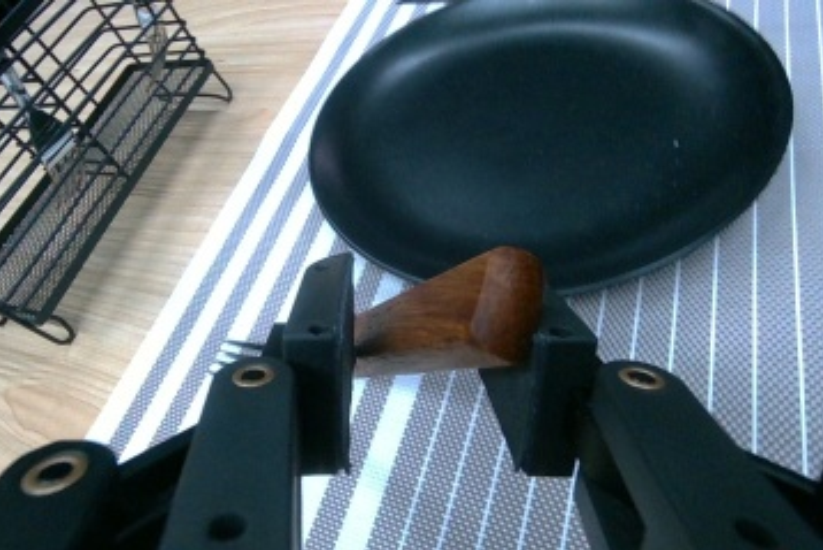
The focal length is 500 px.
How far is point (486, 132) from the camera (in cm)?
26.1
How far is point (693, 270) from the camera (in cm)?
19.8
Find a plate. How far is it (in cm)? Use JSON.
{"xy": [548, 127], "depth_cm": 25.1}
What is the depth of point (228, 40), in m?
0.420
